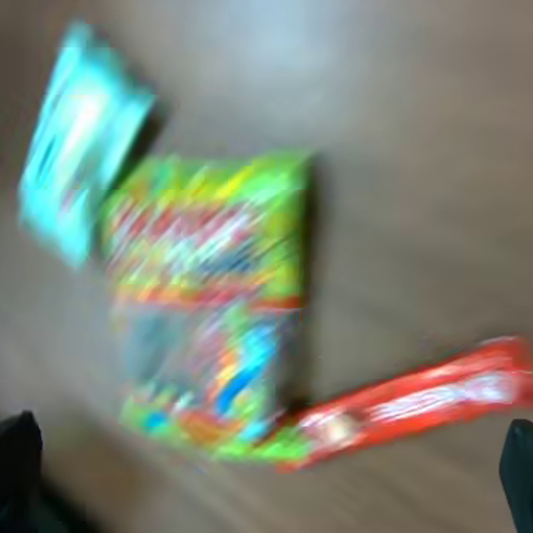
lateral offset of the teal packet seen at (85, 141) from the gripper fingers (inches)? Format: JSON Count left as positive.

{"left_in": 4.6}

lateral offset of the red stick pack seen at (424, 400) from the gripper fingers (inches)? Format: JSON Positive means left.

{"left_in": -2.9}

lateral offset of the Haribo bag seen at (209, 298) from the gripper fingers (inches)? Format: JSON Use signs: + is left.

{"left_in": 1.4}

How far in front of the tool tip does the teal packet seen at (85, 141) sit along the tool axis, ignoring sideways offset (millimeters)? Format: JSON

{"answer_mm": 228}

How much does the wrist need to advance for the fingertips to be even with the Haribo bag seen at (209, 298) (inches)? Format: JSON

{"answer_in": 6.3}

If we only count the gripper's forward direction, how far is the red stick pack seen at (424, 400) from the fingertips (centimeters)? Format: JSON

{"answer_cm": 11.2}

